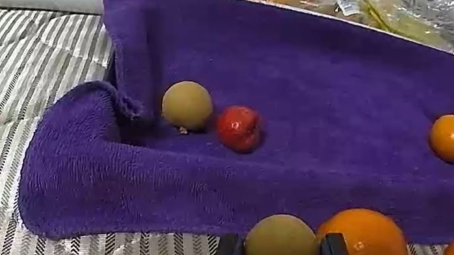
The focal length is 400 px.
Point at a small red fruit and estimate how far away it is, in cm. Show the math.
Position in the image: (238, 128)
Endpoints: (218, 117), (260, 138)
Apparent size = sqrt((260 - 218)**2 + (138 - 117)**2) = 47 px
Physical size ~ 2.6 cm
Distance from the camera = focal length * physical size / apparent size = 400 * 2.6 / 47 = 22.1 cm
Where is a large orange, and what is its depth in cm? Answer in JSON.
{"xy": [375, 244], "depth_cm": 15.2}
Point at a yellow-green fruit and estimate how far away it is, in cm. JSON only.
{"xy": [281, 250], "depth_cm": 11.1}
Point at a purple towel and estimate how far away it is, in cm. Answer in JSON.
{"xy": [346, 101], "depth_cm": 30.2}
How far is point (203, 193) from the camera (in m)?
0.164
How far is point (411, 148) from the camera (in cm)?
27.7
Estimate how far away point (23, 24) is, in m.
0.270
